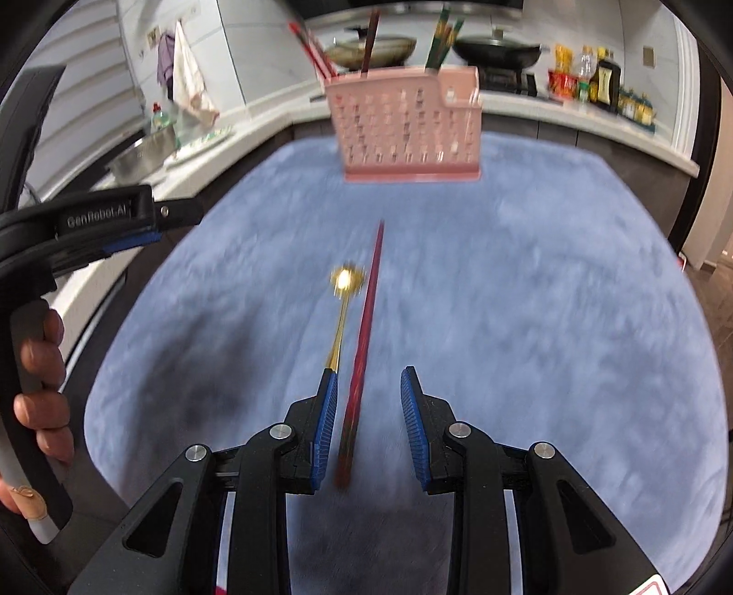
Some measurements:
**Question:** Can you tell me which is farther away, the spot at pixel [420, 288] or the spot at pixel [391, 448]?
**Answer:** spot at pixel [420, 288]

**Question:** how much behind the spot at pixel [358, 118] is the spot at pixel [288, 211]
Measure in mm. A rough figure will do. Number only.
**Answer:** 49

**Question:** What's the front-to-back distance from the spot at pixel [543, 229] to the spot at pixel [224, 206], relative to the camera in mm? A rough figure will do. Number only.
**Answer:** 147

